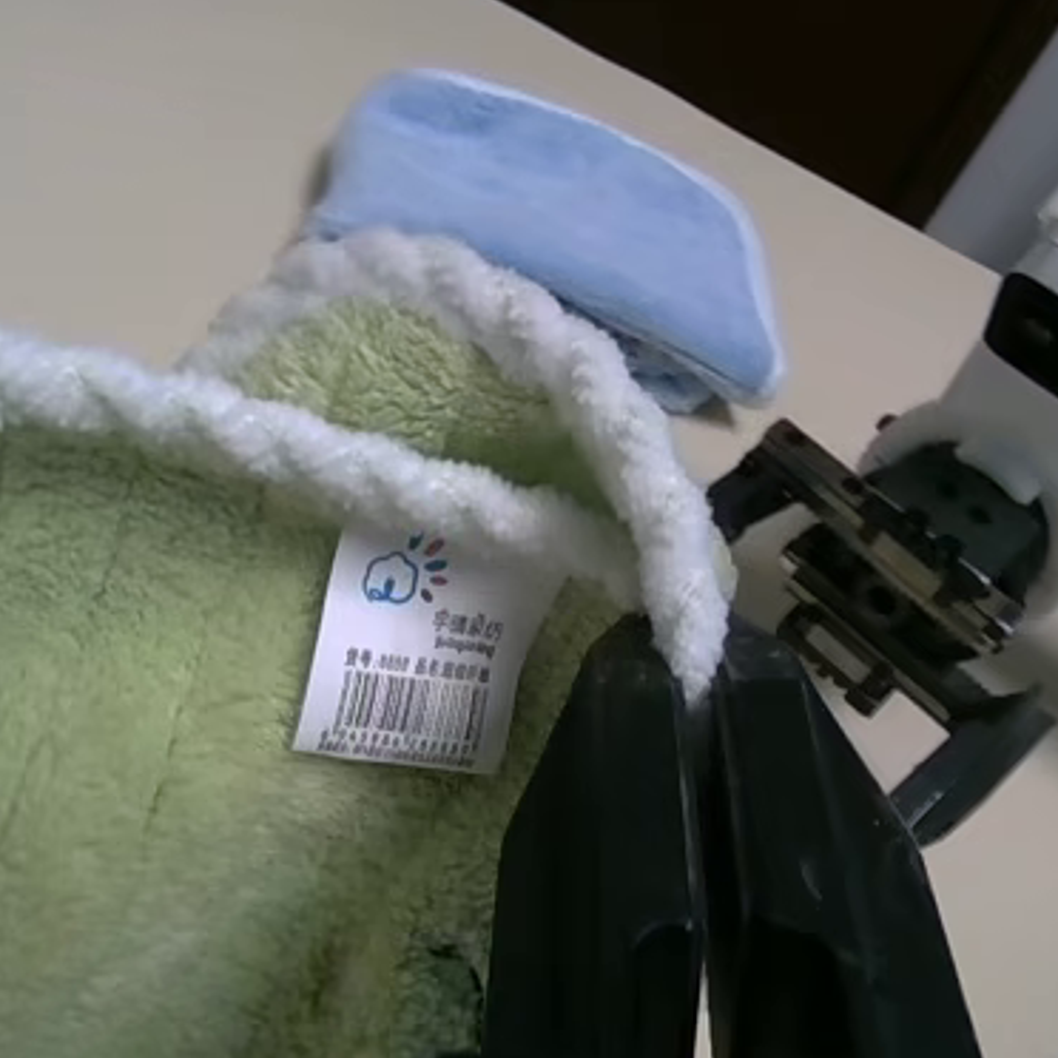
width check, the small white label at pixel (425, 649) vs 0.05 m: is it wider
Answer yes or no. no
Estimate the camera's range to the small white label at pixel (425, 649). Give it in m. 0.142
